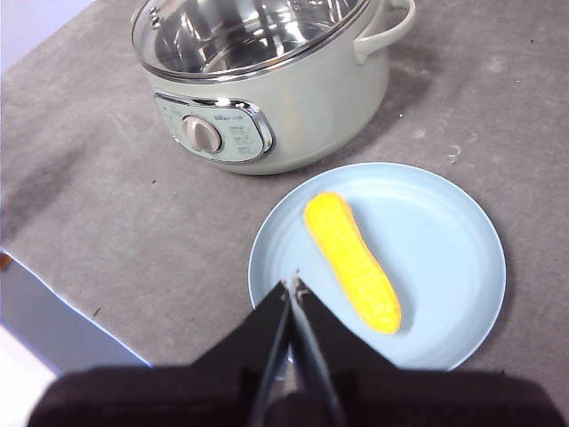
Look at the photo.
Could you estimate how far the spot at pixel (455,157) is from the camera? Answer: 389 millimeters
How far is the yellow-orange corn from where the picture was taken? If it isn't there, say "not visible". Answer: 322 millimeters
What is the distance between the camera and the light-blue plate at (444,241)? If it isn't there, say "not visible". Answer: 338 millimeters
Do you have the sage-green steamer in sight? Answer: Yes
